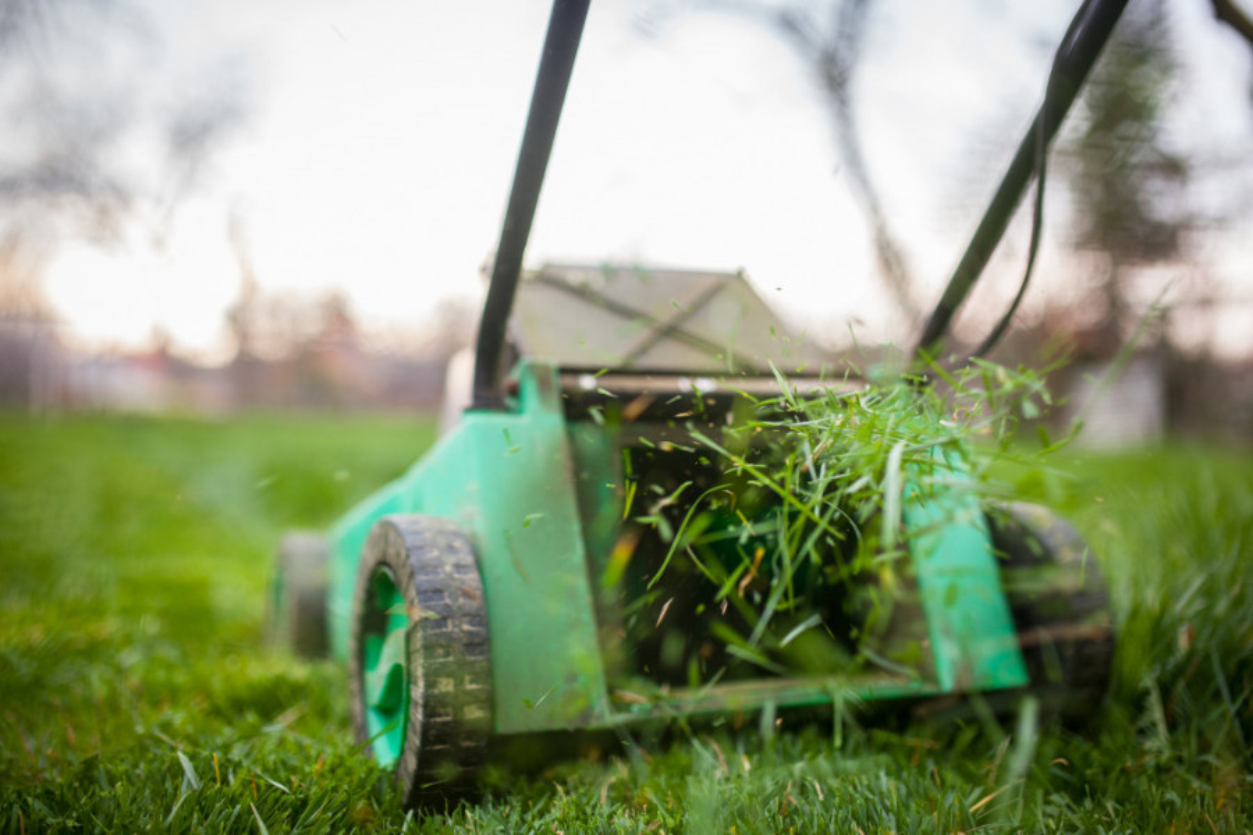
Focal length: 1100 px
the green plastic housing camera depth ... 613 mm.
d(the mower body @ [606, 554], the green plastic housing @ [561, 601]) ... 51 mm.
the black wheel @ [421, 656] camera distance ... 564 mm.
the point at [515, 590] z distance from camera ... 610 mm.
viewer distance to the mower body ... 653 mm.
